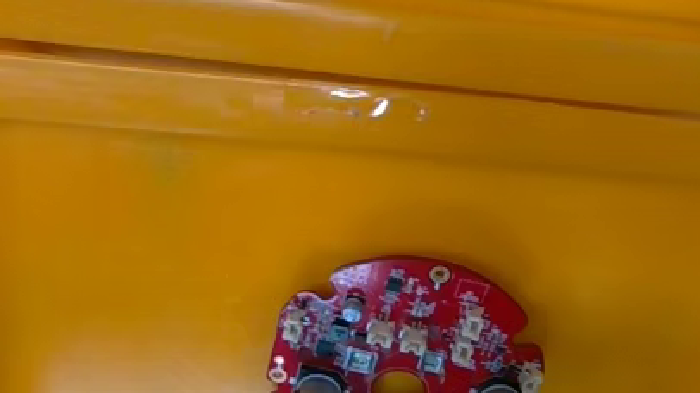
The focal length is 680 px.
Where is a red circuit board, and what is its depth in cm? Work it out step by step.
Pixel: (426, 319)
Edge pixels: (271, 361), (542, 361)
Size in pixels = 542 - 271 = 271 px
Real size ≈ 9.2 cm
Distance = focal length × real size / size in pixels = 680 × 9.2 / 271 = 23.1 cm
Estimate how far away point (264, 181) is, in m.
0.219
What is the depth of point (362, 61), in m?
0.146
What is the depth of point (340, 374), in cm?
23.5
